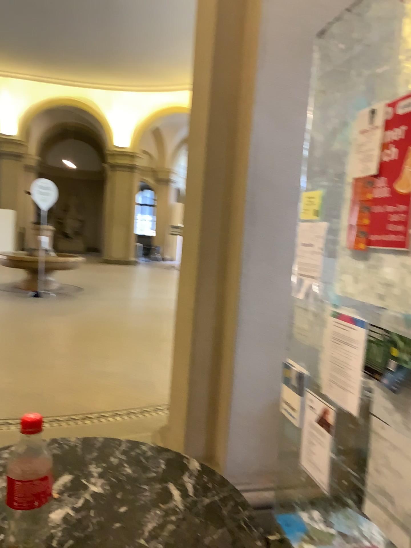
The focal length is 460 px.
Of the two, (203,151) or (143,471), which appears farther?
(203,151)

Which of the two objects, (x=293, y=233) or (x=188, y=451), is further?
(x=188, y=451)

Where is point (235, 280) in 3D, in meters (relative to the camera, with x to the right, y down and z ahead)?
(0.16, 0.07, 2.42)

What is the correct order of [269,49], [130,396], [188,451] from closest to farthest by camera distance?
[269,49] → [188,451] → [130,396]

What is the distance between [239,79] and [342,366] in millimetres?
1686

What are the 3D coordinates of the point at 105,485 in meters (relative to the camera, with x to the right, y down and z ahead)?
(-0.19, 0.41, 0.86)

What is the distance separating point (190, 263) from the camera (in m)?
2.62

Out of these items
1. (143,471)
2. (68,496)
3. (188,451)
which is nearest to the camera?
(68,496)

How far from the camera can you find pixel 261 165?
2.37 metres

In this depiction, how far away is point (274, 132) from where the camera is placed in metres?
2.36

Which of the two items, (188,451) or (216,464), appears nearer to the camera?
(216,464)

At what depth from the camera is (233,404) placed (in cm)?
245

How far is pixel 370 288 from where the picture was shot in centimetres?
139

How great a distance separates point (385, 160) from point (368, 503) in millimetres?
994

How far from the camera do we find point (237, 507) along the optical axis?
2.69 ft

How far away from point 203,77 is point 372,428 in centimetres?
204

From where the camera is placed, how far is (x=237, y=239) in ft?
7.97

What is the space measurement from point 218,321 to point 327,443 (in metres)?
1.11

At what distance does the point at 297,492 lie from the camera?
246 cm

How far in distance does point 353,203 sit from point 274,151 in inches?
39.6

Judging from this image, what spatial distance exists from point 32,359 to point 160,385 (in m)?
1.46

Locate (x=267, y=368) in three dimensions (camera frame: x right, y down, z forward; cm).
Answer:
(34, 54, 246)

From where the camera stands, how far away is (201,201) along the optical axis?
254cm
